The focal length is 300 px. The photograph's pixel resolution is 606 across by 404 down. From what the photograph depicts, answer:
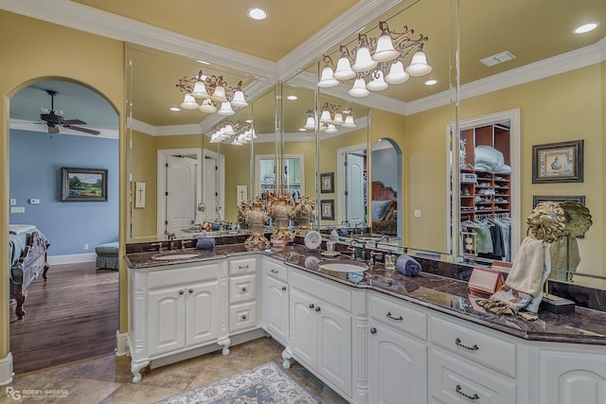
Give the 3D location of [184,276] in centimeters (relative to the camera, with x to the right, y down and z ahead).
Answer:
(-99, 62, 249)

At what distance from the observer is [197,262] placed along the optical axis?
256 centimetres

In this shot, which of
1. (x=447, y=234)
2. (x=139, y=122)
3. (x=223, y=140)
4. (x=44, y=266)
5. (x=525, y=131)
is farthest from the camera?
(x=44, y=266)

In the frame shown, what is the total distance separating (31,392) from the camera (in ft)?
7.18

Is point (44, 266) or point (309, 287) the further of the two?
point (44, 266)

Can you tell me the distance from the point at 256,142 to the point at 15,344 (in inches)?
125

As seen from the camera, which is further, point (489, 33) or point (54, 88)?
point (54, 88)

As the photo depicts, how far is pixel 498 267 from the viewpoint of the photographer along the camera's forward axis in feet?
5.37

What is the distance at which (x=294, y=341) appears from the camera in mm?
2408

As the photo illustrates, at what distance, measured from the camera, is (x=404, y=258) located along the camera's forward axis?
2.03 meters

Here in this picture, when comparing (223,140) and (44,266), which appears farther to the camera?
(44,266)

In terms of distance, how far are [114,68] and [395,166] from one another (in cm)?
263

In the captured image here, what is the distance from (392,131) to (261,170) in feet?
5.94

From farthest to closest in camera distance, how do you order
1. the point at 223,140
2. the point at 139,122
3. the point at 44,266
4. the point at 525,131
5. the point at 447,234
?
the point at 44,266
the point at 223,140
the point at 139,122
the point at 447,234
the point at 525,131

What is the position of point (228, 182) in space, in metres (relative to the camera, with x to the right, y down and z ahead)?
(-0.91, -0.24, 3.67)

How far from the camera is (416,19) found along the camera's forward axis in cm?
220

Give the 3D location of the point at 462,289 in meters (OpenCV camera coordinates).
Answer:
(0.89, 0.49, 1.67)

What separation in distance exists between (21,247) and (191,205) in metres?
2.86

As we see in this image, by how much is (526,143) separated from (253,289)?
243 centimetres

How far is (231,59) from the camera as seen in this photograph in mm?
3264

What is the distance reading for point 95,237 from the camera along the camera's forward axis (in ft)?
22.3

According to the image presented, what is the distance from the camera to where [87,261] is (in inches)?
264

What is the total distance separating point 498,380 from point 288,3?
9.12 feet
